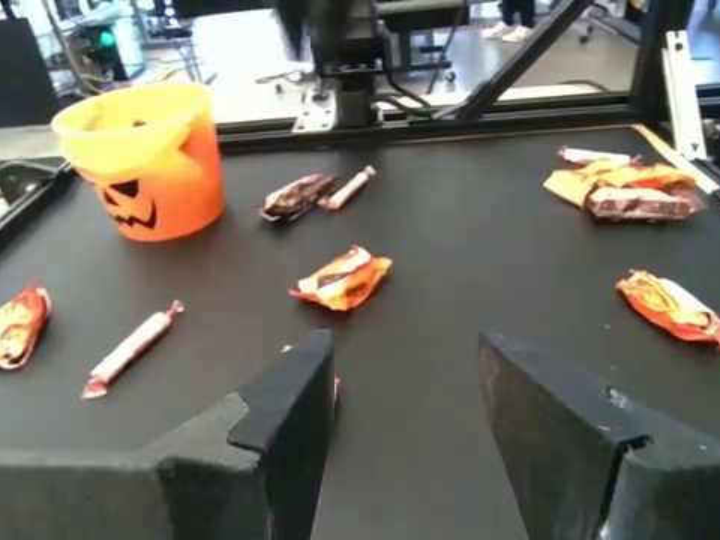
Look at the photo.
How far do the arm's fingertips sit from the orange-red packet at pixel (339, 285) in millimeters?
=> 254
Is the gripper more to the left than the orange packet at pixel (14, 324) is?
=> nope
Determine the axial distance between the fingertips and the orange packet at pixel (14, 324). I need it in millimeters.
=> 228
